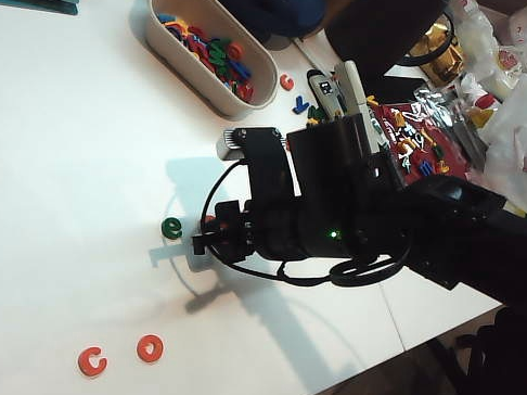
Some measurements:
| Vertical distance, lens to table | 0.436 meters |
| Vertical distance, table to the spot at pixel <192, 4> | 0.027 meters |
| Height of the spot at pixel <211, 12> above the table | 0.033 meters |
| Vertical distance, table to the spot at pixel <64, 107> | 0.000 meters |
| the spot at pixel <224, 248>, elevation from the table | 0.074 meters |
